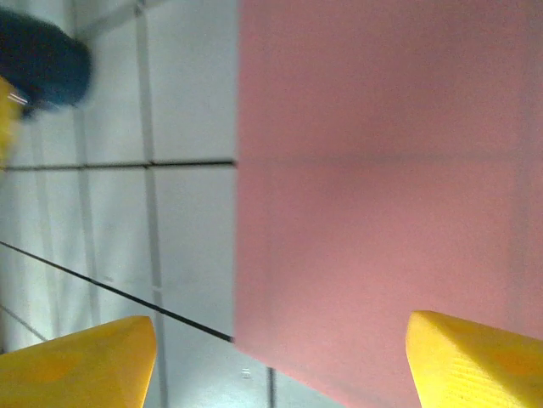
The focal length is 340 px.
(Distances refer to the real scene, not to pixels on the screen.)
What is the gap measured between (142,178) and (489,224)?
0.202m

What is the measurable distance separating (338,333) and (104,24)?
0.840 ft

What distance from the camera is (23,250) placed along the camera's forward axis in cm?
40.8

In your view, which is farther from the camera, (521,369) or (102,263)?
(102,263)

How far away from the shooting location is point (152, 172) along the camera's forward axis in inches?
8.73

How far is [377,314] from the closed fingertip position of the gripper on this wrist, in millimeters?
60

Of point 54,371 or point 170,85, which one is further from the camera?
point 170,85

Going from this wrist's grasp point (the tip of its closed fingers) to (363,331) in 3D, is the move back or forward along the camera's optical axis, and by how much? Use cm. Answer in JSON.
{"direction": "forward", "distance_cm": 4.8}

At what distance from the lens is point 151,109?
215 mm

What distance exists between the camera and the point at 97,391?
2.61 inches

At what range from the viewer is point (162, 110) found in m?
0.208

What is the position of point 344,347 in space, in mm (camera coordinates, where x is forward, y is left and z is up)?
(147, -32, -62)

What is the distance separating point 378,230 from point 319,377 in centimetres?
7.8

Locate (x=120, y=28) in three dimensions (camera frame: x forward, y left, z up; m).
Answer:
(0.227, 0.103, 0.122)

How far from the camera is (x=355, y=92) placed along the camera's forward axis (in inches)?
5.18

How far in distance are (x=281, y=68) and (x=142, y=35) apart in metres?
0.116

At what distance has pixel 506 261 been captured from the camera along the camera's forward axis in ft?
0.351

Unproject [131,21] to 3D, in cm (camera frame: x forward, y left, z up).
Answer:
(21.8, 9.1, 12.2)

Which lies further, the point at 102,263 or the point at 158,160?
the point at 102,263

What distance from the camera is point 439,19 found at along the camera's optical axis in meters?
0.111

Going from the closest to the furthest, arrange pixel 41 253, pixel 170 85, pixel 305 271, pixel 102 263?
pixel 305 271
pixel 170 85
pixel 102 263
pixel 41 253

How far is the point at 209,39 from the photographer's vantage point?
0.177 metres

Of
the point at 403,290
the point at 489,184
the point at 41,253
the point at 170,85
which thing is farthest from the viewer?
the point at 41,253

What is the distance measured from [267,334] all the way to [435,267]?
0.093 meters

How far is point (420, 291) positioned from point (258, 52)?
0.126 meters

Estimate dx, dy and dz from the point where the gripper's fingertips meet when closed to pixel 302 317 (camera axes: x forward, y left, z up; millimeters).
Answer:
(67, -13, -18)

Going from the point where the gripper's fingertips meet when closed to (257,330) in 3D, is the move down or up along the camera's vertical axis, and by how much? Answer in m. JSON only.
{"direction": "down", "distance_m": 0.031}
